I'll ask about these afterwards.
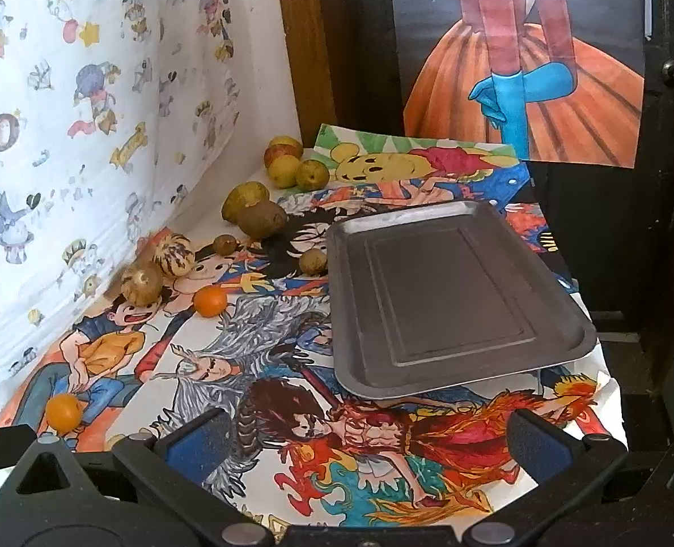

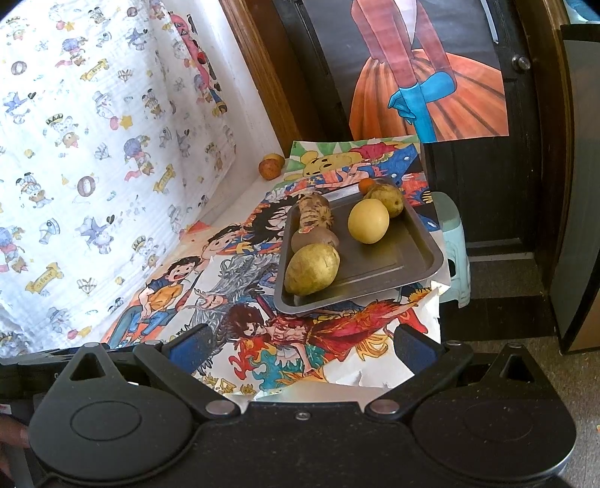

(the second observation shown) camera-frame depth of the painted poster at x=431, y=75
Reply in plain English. That's 0.701m.
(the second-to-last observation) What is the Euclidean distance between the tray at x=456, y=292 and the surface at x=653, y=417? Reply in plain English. Best guess: 0.902m.
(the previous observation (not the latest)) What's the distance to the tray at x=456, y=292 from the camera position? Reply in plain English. It's roughly 0.379m from the lens.
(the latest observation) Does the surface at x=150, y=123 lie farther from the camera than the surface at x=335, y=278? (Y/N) Y
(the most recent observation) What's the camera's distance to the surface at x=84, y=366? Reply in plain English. Maybe 0.063m.
